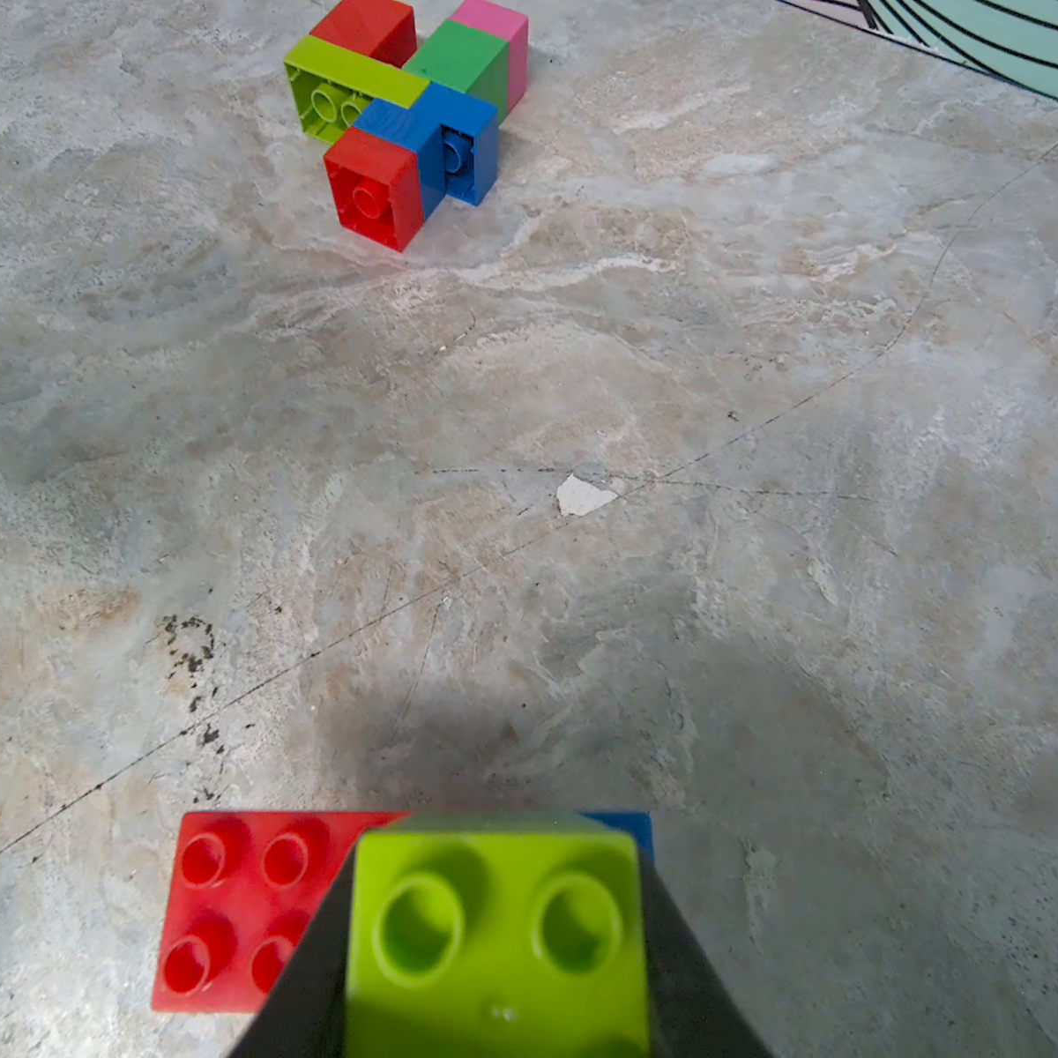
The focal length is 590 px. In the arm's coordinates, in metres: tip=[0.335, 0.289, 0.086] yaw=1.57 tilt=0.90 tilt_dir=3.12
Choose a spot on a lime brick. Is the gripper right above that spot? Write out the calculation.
Lime brick: pixel (494, 912)
Going straight down, the gripper lands at: (487, 862)
Offset right in the image: about 0.000 m
Offset up in the image: about -0.003 m
Image right, in the arm's axes = (cos(yaw), sin(yaw)) = (cos(1.57), sin(1.57)) = (0.001, 1.000)
Image up, in the arm's axes = (-sin(yaw), cos(yaw)) = (-1.000, 0.001)
Move = offset right * image right + offset up * image up = 0.000 * (0.001, 1.000) + (-0.003) * (-1.000, 0.001) = (0.003, 0.000) m
Target = tip + move = (0.335, 0.289) + (0.003, 0.000) = (0.338, 0.289) m
Distance to move = sqrt(0.003^2 + 0.000^2) = 0.003 m
Lined up (within 0.02 m)? 0.003 < 0.02, so yes
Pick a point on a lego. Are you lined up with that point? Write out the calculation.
Lego: pixel (258, 865)
Going straight down, the gripper lands at: (487, 862)
Offset right in the image: about -0.044 m
Offset up in the image: about -0.002 m
Image right, in the arm's axes = (cos(yaw), sin(yaw)) = (cos(1.57), sin(1.57)) = (0.001, 1.000)
Image up, in the arm's axes = (-sin(yaw), cos(yaw)) = (-1.000, 0.001)
Move = offset right * image right + offset up * image up = -0.044 * (0.001, 1.000) + (-0.002) * (-1.000, 0.001) = (0.002, -0.044) m
Target = tip + move = (0.335, 0.289) + (0.002, -0.044) = (0.337, 0.245) m
Distance to move = sqrt(0.002^2 + (-0.044)^2) = 0.044 m
Lined up (within 0.02 m)? 0.044 >= 0.02, so no
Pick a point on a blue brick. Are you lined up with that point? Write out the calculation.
Blue brick: pixel (393, 122)
Going straight down, the gripper lands at: (487, 862)
Offset right in the image: about -0.038 m
Offset up in the image: about 0.247 m
Image right, in the arm's axes = (cos(yaw), sin(yaw)) = (cos(1.57), sin(1.57)) = (0.001, 1.000)
Image up, in the arm's axes = (-sin(yaw), cos(yaw)) = (-1.000, 0.001)
Move = offset right * image right + offset up * image up = -0.038 * (0.001, 1.000) + 0.247 * (-1.000, 0.001) = (-0.247, -0.038) m
Target = tip + move = (0.335, 0.289) + (-0.247, -0.038) = (0.088, 0.251) m
Distance to move = sqrt((-0.247)^2 + (-0.038)^2) = 0.250 m
Lined up (within 0.02 m)? 0.250 >= 0.02, so no
